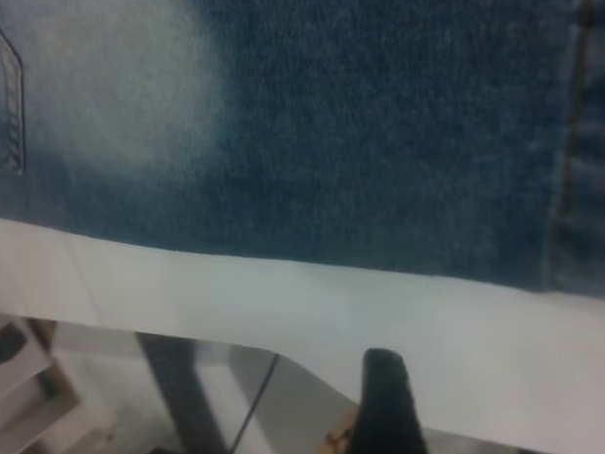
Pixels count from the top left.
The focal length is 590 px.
[request] Guess how far the point at (198, 295) is from the lens. Tell me briefly.
[reply] Roughly 28.1 cm.
[request] Can you estimate how far the point at (408, 269) is from the point at (236, 6)? Answer in a sentence.
[reply] I get 10.0 cm.
[request] Looking at this photo, what's the depth of the point at (228, 138)? Answer in a sentence.
[reply] I'd say 21.7 cm.
[request] The point at (64, 129) or the point at (236, 6): which one is farther away from the camera? Answer in a sentence.
[reply] The point at (64, 129) is more distant.
